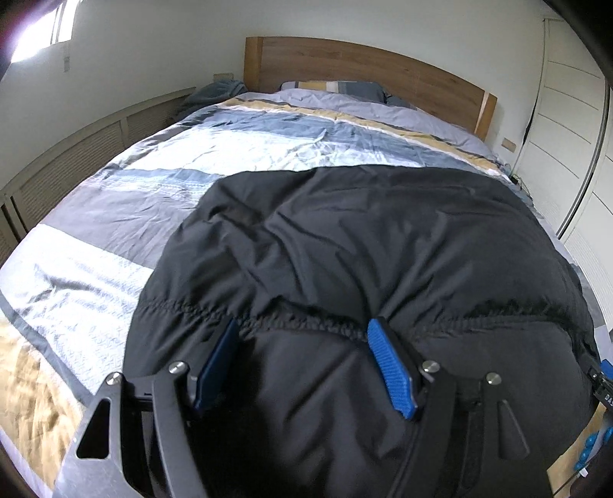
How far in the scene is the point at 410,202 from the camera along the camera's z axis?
15.3 cm

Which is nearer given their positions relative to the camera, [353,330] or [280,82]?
[353,330]

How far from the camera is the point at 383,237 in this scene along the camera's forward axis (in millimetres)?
141

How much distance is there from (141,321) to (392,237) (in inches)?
6.44

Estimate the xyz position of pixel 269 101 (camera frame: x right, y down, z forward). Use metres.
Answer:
(-0.183, -0.851, 1.072)

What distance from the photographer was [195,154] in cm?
51.4

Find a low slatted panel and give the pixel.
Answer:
(77, 153)

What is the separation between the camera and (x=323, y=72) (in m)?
1.208

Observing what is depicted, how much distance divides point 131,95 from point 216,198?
1396 millimetres

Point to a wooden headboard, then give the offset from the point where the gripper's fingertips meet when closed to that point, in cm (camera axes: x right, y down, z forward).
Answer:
(364, 73), offset (40.8, -125.4, 103.7)

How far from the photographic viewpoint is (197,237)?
0.162 metres

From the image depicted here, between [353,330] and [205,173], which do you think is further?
[205,173]

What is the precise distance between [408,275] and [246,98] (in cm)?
138.0

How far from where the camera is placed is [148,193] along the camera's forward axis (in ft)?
1.215

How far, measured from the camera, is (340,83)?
3.946 feet

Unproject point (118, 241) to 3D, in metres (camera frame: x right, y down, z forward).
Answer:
(-0.276, -0.025, 0.275)

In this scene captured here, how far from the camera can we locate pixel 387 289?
0.127 metres

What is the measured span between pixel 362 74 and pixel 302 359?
5.579ft

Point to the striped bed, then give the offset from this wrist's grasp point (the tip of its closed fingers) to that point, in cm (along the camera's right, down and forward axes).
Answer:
(153, 192), offset (-28.5, -16.1, 24.5)

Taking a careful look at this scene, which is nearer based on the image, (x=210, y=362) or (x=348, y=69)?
(x=210, y=362)

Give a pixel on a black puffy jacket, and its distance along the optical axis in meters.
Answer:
[364, 249], 0.140 meters
